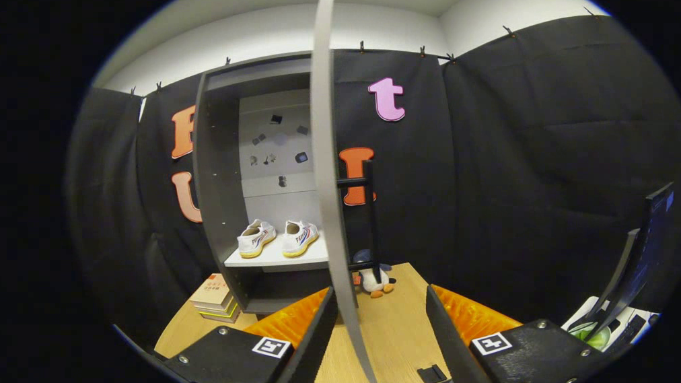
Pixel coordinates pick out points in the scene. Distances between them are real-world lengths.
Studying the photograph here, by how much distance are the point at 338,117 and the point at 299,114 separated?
18.6cm

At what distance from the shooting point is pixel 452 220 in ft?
3.291

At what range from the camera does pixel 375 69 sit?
0.909 meters

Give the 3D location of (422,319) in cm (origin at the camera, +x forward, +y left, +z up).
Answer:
(54.7, -23.7, -46.3)

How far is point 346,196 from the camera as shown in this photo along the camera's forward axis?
36.69 inches

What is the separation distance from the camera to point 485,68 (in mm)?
707

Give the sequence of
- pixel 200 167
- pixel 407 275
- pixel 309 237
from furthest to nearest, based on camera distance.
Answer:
1. pixel 407 275
2. pixel 309 237
3. pixel 200 167

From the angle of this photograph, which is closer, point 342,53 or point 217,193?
point 217,193

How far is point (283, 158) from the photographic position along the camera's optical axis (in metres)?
0.814

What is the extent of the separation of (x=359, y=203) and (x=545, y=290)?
92.9 cm

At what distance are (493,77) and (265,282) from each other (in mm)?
1370

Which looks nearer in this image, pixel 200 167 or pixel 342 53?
pixel 200 167

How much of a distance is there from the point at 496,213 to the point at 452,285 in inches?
23.09

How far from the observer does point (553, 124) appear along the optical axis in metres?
0.461

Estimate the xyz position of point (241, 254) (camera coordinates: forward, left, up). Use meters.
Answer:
(0.573, 0.294, -0.203)

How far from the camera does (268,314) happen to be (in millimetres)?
538

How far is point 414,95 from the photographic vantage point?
939 mm

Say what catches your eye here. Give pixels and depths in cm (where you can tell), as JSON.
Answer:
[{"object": "wooden table", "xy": [393, 344], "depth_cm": 45.6}, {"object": "dark bar handle", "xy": [372, 217]}, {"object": "grey shoe cabinet", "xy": [215, 176], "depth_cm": 59.7}, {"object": "dark monitor", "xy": [642, 256]}, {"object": "small penguin toy", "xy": [369, 278], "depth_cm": 79.2}]
